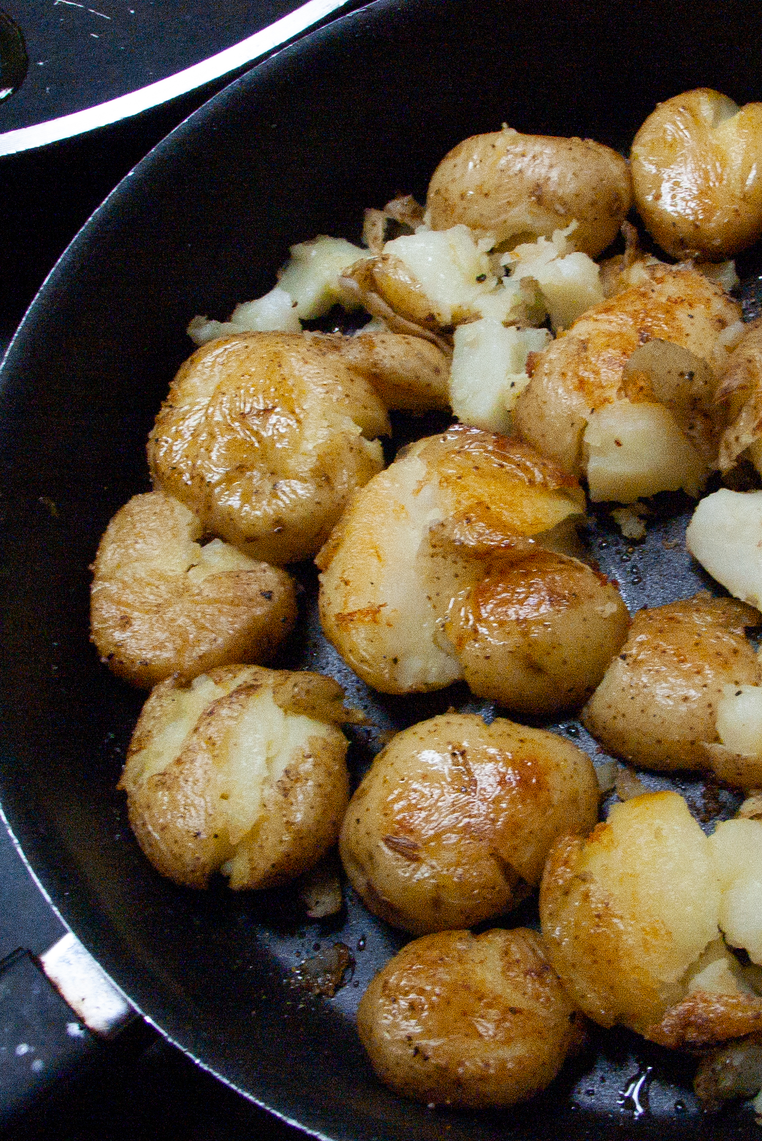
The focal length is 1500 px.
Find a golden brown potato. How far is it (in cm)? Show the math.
Location: (431, 550)
Opposite edges: (342, 655), (517, 443)
Size in pixels = sqrt((517 - 342)^2 + (655 - 443)^2) = 275 px
Actual size: about 5.8 cm
Depth = focal length * actual size / size in pixels = 1500 * 5.8 / 275 = 31.6 cm
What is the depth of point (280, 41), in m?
0.361
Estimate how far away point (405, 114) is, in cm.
37.6
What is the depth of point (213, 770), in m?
0.304
